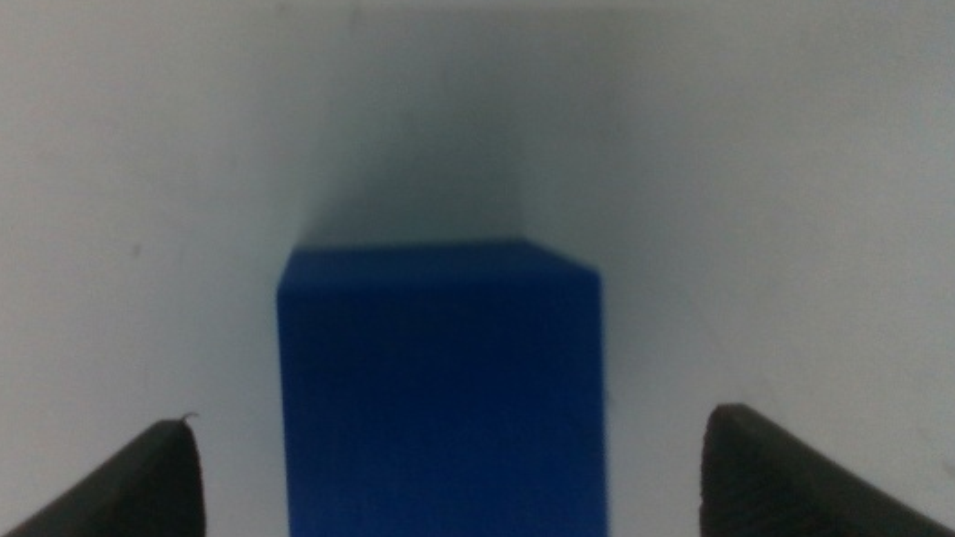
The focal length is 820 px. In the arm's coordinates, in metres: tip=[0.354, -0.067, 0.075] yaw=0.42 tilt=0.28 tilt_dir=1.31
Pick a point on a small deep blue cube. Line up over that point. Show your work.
Small deep blue cube: pixel (443, 334)
Going straight down, the gripper lands at: (430, 439)
Gap right in the image ~ 0.003 m
Gap up in the image ~ 0.016 m
Image right, in the arm's axes = (cos(yaw), sin(yaw)) = (cos(0.42), sin(0.42)) = (0.913, 0.408)
Image up, in the arm's axes = (-sin(yaw), cos(yaw)) = (-0.408, 0.913)
Move = gap right * image right + gap up * image up = 0.003 * (0.913, 0.408) + 0.016 * (-0.408, 0.913) = (-0.004, 0.016) m
New position = tip + move = (0.354, -0.067) + (-0.004, 0.016) = (0.350, -0.051) m
Distance to move = sqrt((-0.004)**2 + 0.016**2) = 0.016 m
Lined up before moving (within 0.02 m)? 0.016 < 0.02, so yes
